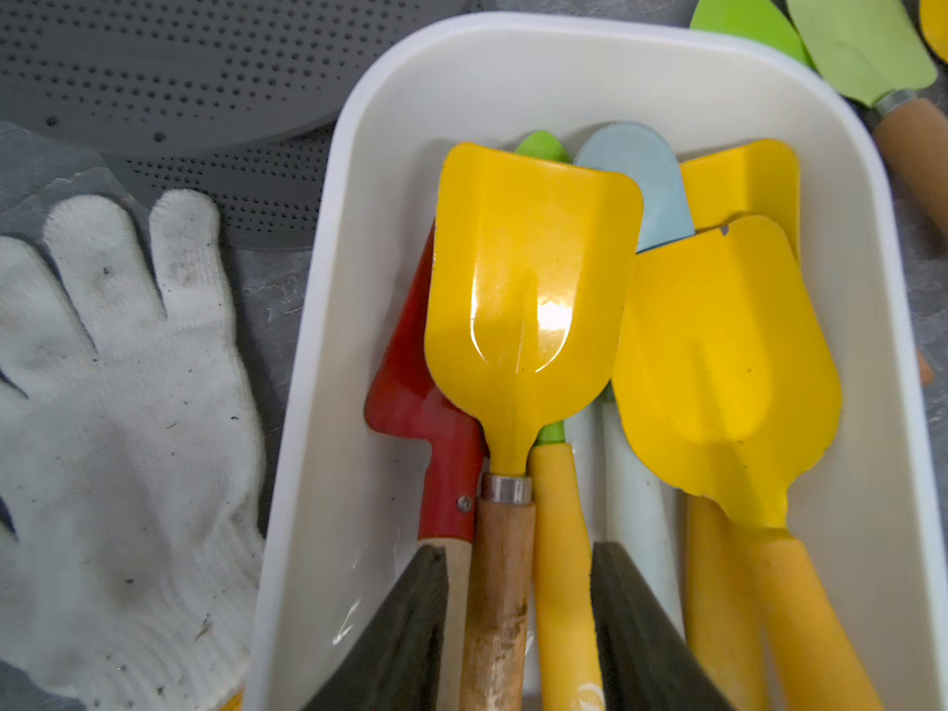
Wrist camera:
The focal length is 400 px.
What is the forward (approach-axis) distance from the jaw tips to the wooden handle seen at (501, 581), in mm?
17 millimeters forward.
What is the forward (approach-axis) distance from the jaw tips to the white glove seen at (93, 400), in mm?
63 millimeters forward.
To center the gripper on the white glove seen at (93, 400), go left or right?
My answer: left.
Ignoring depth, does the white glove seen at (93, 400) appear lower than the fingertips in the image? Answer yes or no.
No.
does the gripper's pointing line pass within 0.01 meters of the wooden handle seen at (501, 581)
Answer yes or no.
No
